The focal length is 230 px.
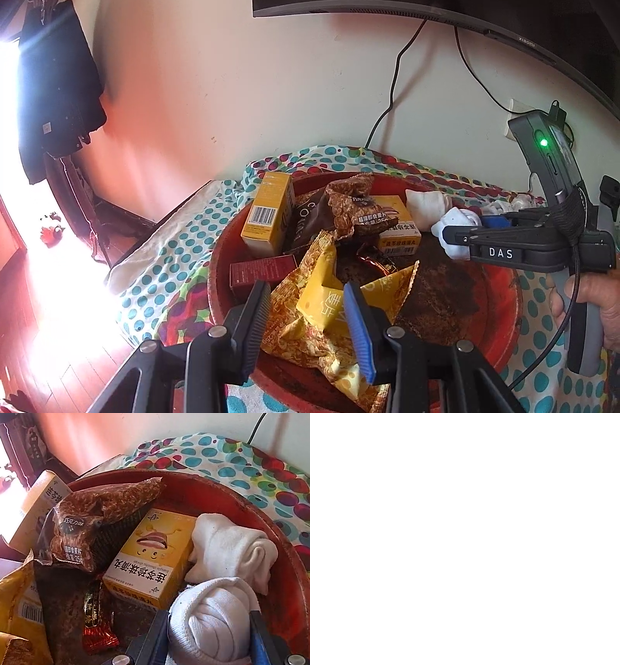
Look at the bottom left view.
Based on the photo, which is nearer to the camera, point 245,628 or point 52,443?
point 245,628

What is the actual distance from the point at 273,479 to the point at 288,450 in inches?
2.48

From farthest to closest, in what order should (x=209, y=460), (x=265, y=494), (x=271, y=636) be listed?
1. (x=209, y=460)
2. (x=265, y=494)
3. (x=271, y=636)

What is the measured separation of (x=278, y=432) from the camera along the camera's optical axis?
282mm

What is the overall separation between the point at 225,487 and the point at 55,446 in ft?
5.913

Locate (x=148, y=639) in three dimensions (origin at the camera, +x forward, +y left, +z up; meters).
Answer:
(0.092, 0.004, -0.042)

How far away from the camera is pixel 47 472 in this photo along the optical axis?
0.732 feet

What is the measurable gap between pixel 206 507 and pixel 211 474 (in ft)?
0.299

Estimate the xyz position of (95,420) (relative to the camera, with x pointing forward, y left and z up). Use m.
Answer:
(0.778, 0.246, 0.444)

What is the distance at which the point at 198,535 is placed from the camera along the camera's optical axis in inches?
6.84

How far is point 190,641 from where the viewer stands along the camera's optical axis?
9.3 centimetres

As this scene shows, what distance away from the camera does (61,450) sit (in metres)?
1.492

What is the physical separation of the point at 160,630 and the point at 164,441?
443mm

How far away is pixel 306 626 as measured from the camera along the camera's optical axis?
11.1 cm

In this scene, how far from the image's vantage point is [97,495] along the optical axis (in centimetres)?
18.7

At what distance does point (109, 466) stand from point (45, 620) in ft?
1.862

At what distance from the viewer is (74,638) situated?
0.176 metres

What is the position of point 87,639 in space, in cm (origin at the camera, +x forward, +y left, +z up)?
(16.0, 5.5, -7.4)

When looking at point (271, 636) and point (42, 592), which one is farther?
point (42, 592)

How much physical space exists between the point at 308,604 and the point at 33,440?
233.7 cm

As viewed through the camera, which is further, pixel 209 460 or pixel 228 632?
pixel 209 460

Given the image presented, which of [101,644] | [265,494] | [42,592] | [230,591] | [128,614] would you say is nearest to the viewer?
[230,591]

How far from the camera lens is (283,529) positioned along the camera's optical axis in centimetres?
21.6
